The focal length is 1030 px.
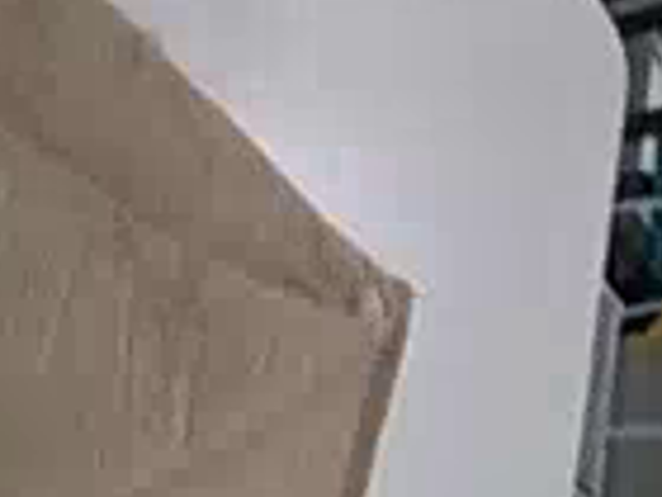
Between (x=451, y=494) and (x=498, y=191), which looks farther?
(x=498, y=191)

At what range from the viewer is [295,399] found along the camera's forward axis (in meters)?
0.418

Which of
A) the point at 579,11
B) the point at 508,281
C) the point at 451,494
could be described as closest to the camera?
the point at 451,494

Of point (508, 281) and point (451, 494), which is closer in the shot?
point (451, 494)

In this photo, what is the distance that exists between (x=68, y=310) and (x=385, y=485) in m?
0.197

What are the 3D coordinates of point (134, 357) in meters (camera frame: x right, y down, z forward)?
(-0.068, 0.037, 0.349)

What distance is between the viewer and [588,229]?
2.255 ft

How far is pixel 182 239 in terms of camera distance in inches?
15.18

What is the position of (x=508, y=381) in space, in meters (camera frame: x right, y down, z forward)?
(0.095, 0.072, 0.569)

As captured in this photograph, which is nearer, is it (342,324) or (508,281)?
(342,324)

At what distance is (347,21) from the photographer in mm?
511

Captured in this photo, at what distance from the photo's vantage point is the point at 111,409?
1.104ft

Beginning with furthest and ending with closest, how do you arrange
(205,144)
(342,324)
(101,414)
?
(342,324) → (205,144) → (101,414)

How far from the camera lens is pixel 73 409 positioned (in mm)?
324

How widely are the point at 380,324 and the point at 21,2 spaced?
0.709 ft

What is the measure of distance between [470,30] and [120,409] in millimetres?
359

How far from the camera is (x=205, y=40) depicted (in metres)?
0.427

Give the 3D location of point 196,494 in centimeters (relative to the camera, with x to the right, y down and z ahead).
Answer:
(-5.0, 9.0, 37.2)

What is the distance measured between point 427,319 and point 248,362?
148 mm

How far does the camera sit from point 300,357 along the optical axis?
422 millimetres

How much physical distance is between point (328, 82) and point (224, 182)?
0.103m

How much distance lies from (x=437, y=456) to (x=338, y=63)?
0.196 m

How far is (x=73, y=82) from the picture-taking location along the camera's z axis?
358 millimetres
